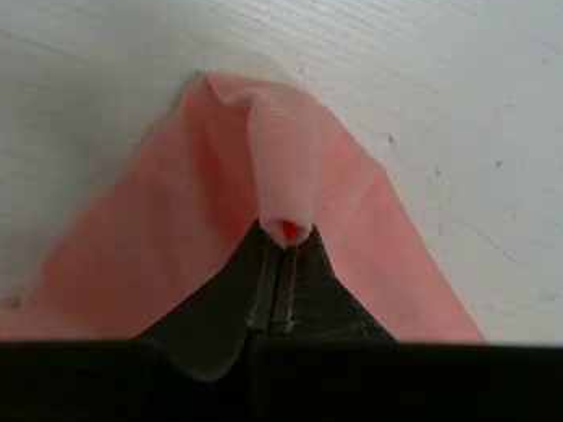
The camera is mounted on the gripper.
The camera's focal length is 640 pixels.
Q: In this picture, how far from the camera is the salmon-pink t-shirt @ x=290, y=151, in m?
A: I'd say 0.164 m.
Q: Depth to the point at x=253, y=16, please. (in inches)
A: Approximately 6.3 in.
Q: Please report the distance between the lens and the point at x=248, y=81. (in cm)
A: 16.4 cm from the camera.
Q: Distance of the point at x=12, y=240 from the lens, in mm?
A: Somewhere near 167 mm.
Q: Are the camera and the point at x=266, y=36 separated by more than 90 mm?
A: yes
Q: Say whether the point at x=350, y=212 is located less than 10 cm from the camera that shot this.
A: no
